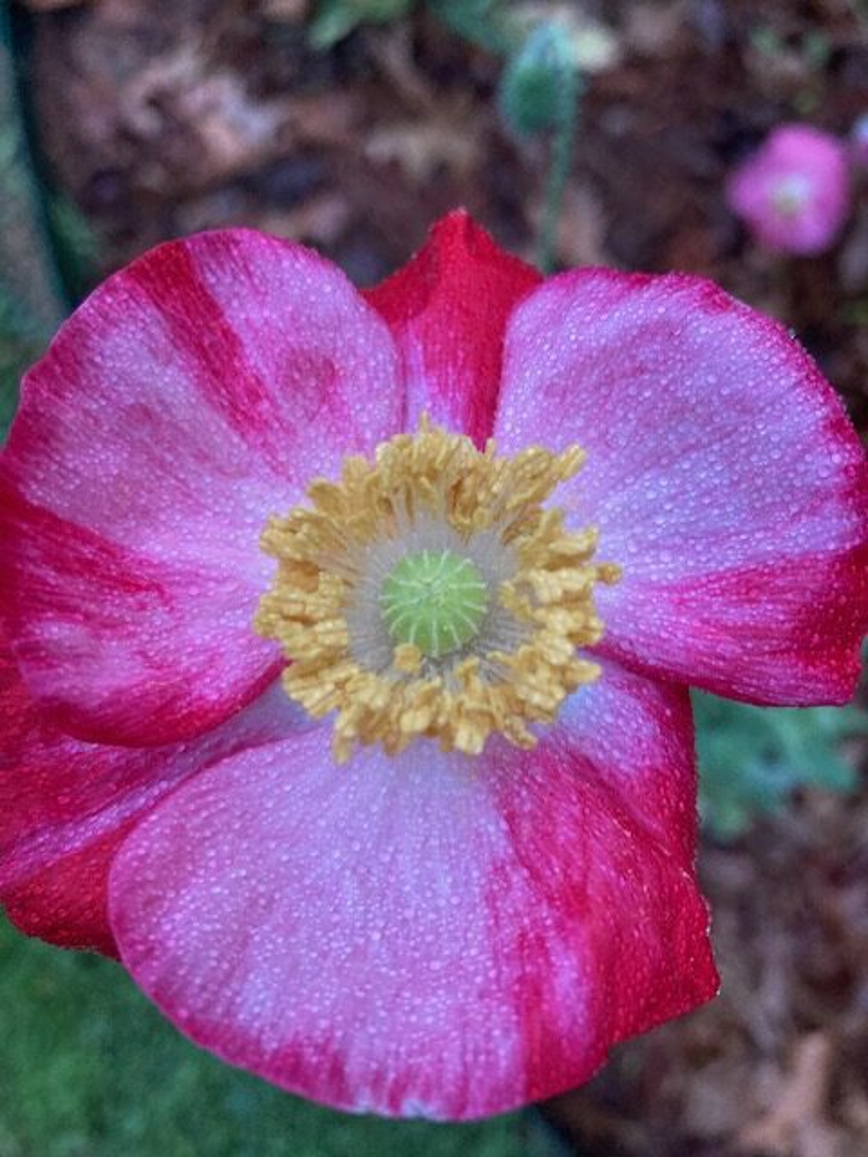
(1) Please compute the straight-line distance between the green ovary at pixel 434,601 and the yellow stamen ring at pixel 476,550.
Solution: 0.7 cm
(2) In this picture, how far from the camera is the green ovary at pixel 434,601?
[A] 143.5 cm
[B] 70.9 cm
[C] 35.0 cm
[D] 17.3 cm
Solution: D
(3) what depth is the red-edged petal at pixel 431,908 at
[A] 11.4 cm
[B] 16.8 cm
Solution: B
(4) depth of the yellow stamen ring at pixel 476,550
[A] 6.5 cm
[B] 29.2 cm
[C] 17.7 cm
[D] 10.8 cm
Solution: C
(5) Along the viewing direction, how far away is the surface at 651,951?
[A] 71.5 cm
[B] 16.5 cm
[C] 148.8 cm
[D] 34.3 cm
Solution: B
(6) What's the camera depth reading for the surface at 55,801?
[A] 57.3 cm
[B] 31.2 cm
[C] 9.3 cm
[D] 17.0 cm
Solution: D
